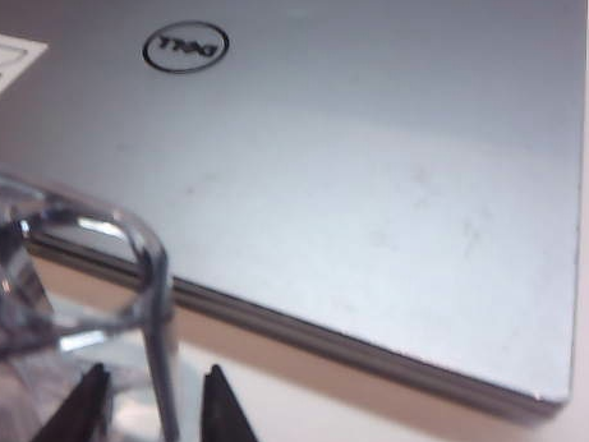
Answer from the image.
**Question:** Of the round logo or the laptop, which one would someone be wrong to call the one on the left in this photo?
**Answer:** The laptop.

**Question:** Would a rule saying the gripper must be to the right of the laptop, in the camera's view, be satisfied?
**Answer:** No.

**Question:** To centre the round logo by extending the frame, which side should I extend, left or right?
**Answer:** Left.

